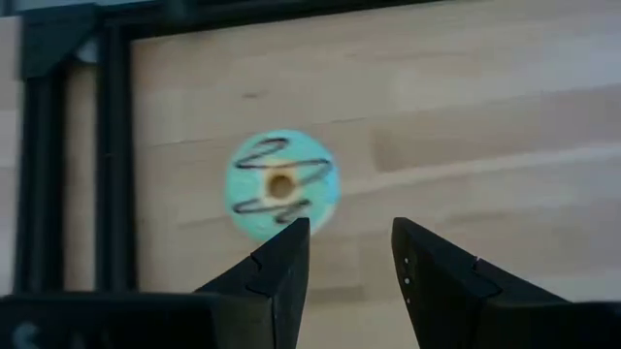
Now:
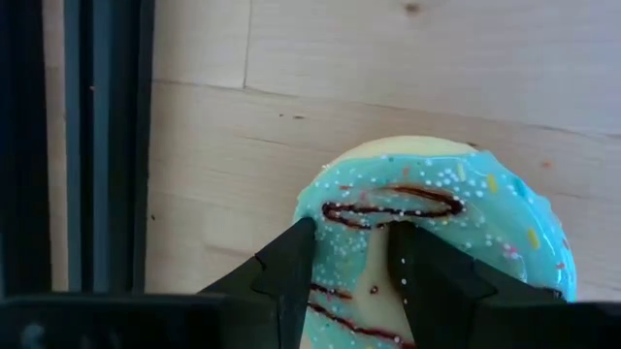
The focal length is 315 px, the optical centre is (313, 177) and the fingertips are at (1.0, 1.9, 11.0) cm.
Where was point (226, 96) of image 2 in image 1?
[175, 147]
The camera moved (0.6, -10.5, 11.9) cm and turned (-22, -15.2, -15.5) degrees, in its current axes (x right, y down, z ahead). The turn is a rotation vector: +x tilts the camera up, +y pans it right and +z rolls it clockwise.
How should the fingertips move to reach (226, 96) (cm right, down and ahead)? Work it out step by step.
In image 1: (175, 147)
Lens distortion: small
Without the rotation = (175, 147) rotated by (22, 15.2, 15.5) degrees = (285, -7)
Shift in y = -7 - 96 = -103 px
Pixels from centre = -7 - 177 = -184 px
Depth = (focal length * move down - pixels from centre * move ahead) / shift = (315 * (-10.5) - (-184) * 11.9) / (-103) = (-3307.5 - (-2189.6)) / (-103) = -1117.9 / (-103) = 10.9 cm
Right of the camera = (x - centre x) * depth / focal length = (226 - 313) * 10.9 / 315 = -3.0 cm
Down from the camera = (y - centre y) * depth / focal length = (96 - 177) * 10.9 / 315 = -2.8 cm
From the fingertips = (right, down, depth) - fingertips = (-3.0, -2.8, 10.9) - (1.0, 1.9, 11.0) = (-4.0, -4.7, -0.1) cm
Would the fingertips close on that exact spot? no
